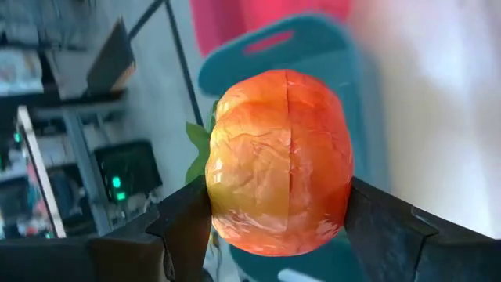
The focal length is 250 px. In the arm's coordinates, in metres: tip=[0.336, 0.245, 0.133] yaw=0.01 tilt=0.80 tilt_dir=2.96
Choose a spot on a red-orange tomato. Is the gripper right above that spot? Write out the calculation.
Red-orange tomato: at (279, 160)
Spot straight below the gripper: (276, 187)
Error right in the picture ≈ 0.015 m
Error up in the picture ≈ 0.019 m
Picture right, in the arm's axes = (cos(yaw), sin(yaw)) = (cos(0.01), sin(0.01)) = (1.000, 0.010)
Picture up, in the arm's axes = (-sin(yaw), cos(yaw)) = (-0.010, 1.000)
Move = error right · picture right + error up · picture up = 0.015 · (1.000, 0.010) + 0.019 · (-0.010, 1.000) = (0.015, 0.019) m
New position = tip + move = (0.336, 0.245) + (0.015, 0.019) = (0.351, 0.264) m
Length of the move = √(0.015² + 0.019²) = 0.024 m
Lined up (within 0.02 m)? 0.024 ≥ 0.02, so no
